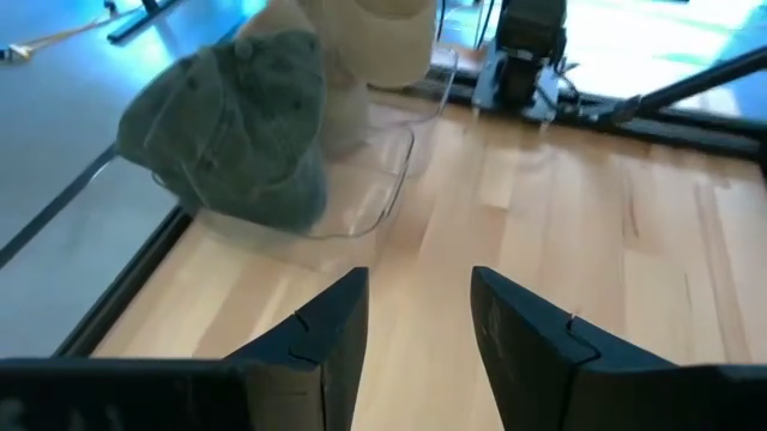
Operator: What's the depth of the top button in this frame?
Robot: About 354 millimeters
Operator: Can I get the width of the grey hat?
Robot: About 189 millimeters
Operator: Can you estimate how far the top button at (243, 47) is from the grey hat at (219, 131)?
Robot: About 81 millimeters
